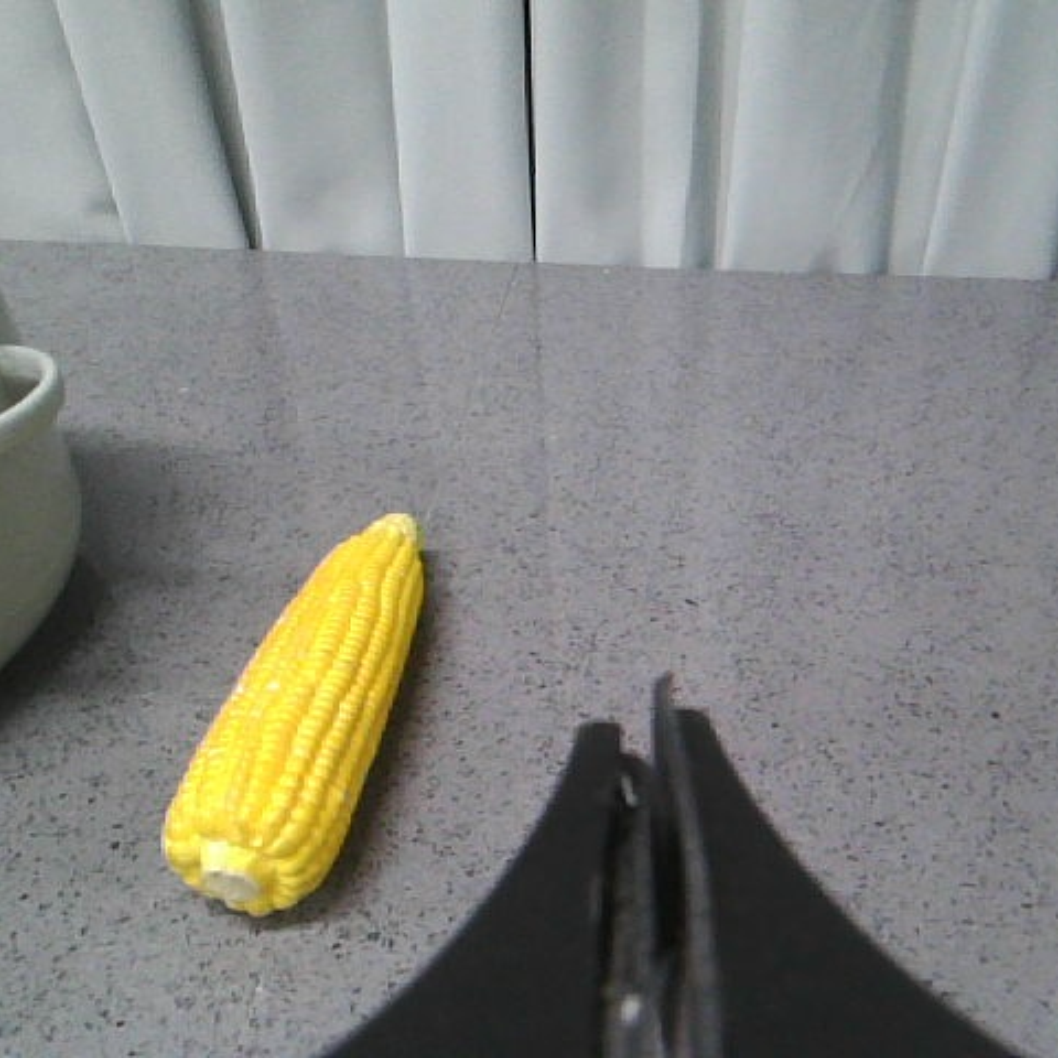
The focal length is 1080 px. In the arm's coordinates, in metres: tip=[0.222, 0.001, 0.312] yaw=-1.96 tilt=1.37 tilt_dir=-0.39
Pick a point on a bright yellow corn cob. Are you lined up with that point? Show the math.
Bright yellow corn cob: at (267, 794)
Spot straight below the gripper: below the picture
Error right in the picture ≈ -0.111 m
Error up in the picture ≈ 0.139 m
Picture right, in the arm's axes = (cos(yaw), sin(yaw)) = (cos(-1.96), sin(-1.96)) = (-0.379, -0.925)
Picture up, in the arm's axes = (-sin(yaw), cos(yaw)) = (0.925, -0.379)
Move = error right · picture right + error up · picture up = -0.111 · (-0.379, -0.925) + 0.139 · (0.925, -0.379) = (0.171, 0.050) m
Goal = tip + move = (0.222, 0.001) + (0.171, 0.050) = (0.393, 0.051) m
Distance to move = √(0.171² + 0.050²) = 0.178 m
Lined up (within 0.02 m)? 0.178 ≥ 0.02, so no
